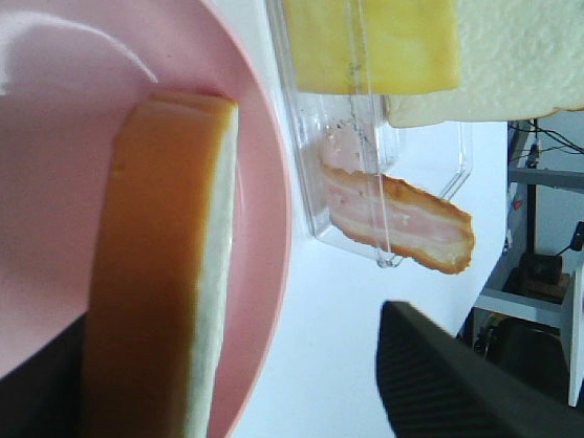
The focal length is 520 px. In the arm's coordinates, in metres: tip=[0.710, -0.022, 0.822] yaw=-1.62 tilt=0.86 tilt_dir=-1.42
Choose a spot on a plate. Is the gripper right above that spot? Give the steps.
Plate: pixel (34, 66)
Going straight down, the gripper lands at: (50, 257)
Gap right in the image ≈ -0.002 m
Gap up in the image ≈ 0.062 m
Image right, in the arm's axes = (cos(yaw), sin(yaw)) = (cos(-1.62), sin(-1.62)) = (-0.049, -0.999)
Image up, in the arm's axes = (-sin(yaw), cos(yaw)) = (0.999, -0.049)
Move = gap right × image right + gap up × image up = -0.002 × (-0.049, -0.999) + 0.062 × (0.999, -0.049) = (0.062, -0.001) m
New position = tip + move = (0.710, -0.022) + (0.062, -0.001) = (0.772, -0.023) m
Length of the move = √(0.062² + (-0.001)²) = 0.062 m
Lined up (within 0.02 m)? 0.062 ≥ 0.02, so no
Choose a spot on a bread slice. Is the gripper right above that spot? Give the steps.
Bread slice: pixel (157, 300)
Going straight down, the gripper lands at: (50, 257)
Gap right in the image ≈ -0.038 m, after correcting for the viewing angle (in raw pixels, the point is right of the landing spot)
Gap up in the image ≈ 0.024 m, after correcting for the viewing angle (in raw pixels, the point is below the landing spot)
Image right, in the arm's axes = (cos(yaw), sin(yaw)) = (cos(-1.62), sin(-1.62)) = (-0.049, -0.999)
Image up, in the arm's axes = (-sin(yaw), cos(yaw)) = (0.999, -0.049)
Move = gap right × image right + gap up × image up = -0.038 × (-0.049, -0.999) + 0.024 × (0.999, -0.049) = (0.026, 0.037) m
New position = tip + move = (0.710, -0.022) + (0.026, 0.037) = (0.736, 0.015) m
Length of the move = √(0.026² + 0.037²) = 0.045 m
Lined up (within 0.02 m)? 0.045 ≥ 0.02, so no
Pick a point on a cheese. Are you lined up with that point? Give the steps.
Cheese: pixel (409, 53)
Going straight down, the gripper lands at: (50, 257)
Gap right in the image ≈ 0.130 m
Gap up in the image ≈ 0.072 m
Image right, in the arm's axes = (cos(yaw), sin(yaw)) = (cos(-1.62), sin(-1.62)) = (-0.049, -0.999)
Image up, in the arm's axes = (-sin(yaw), cos(yaw)) = (0.999, -0.049)
Move = gap right × image right + gap up × image up = 0.130 × (-0.049, -0.999) + 0.072 × (0.999, -0.049) = (0.066, -0.133) m
New position = tip + move = (0.710, -0.022) + (0.066, -0.133) = (0.776, -0.155) m
Length of the move = √(0.066² + (-0.133)²) = 0.148 m
Lined up (within 0.02 m)? 0.148 ≥ 0.02, so no
